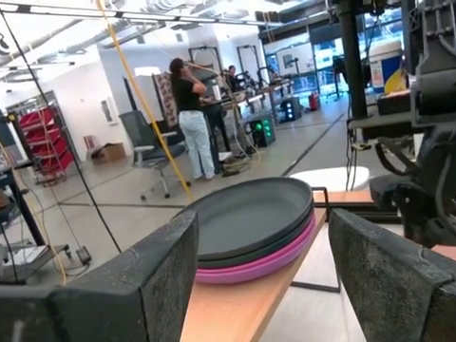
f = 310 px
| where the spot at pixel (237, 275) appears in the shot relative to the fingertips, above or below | below |
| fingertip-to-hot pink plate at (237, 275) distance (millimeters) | 222 |
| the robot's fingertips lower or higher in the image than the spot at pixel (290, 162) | lower |
